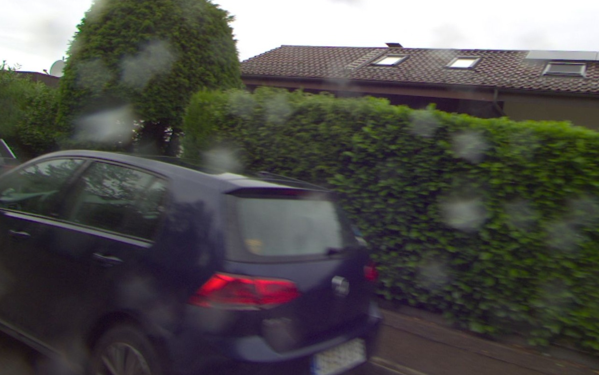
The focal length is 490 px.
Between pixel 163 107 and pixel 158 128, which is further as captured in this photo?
pixel 158 128

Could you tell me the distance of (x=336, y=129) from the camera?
18.5 ft

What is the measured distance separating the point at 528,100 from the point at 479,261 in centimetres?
840

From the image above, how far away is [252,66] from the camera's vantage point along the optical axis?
16.4 m

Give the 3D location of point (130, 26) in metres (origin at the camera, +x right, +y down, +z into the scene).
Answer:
(-2.81, -2.59, 8.46)

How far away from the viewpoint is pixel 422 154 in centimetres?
506

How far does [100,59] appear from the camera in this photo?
8.53 m

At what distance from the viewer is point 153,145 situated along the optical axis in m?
9.70

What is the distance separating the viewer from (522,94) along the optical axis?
1167cm

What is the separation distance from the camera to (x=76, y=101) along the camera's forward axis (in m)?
8.65

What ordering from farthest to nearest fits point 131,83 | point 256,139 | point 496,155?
1. point 131,83
2. point 256,139
3. point 496,155

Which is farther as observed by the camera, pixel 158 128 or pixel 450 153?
pixel 158 128

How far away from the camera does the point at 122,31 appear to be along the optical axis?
27.7ft

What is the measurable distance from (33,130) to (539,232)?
356 inches

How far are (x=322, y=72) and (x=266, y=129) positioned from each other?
893 cm

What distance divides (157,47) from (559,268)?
6942mm

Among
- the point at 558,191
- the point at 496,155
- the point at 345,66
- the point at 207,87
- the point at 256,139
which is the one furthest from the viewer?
the point at 345,66

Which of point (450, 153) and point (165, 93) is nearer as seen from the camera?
point (450, 153)

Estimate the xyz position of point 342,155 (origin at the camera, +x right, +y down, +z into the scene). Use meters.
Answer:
(0.50, -0.35, 5.63)

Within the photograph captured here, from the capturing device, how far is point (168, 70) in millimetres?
8546

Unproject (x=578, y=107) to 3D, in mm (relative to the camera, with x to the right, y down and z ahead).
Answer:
(6889, -1906, 11669)

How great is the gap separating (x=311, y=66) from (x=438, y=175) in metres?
10.7

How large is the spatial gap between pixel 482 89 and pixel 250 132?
7965mm
